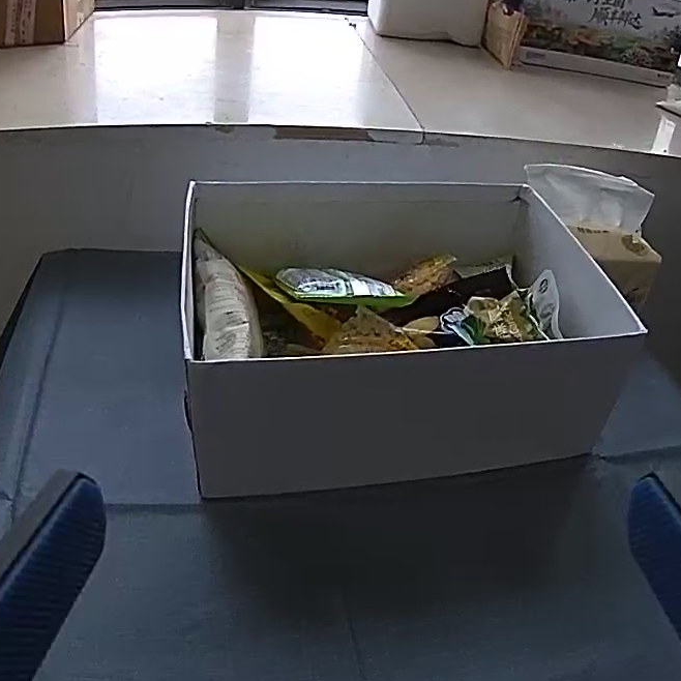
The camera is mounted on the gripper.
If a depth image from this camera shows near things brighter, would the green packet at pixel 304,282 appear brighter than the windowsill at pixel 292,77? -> yes
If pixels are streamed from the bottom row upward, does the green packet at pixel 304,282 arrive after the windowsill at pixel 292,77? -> no
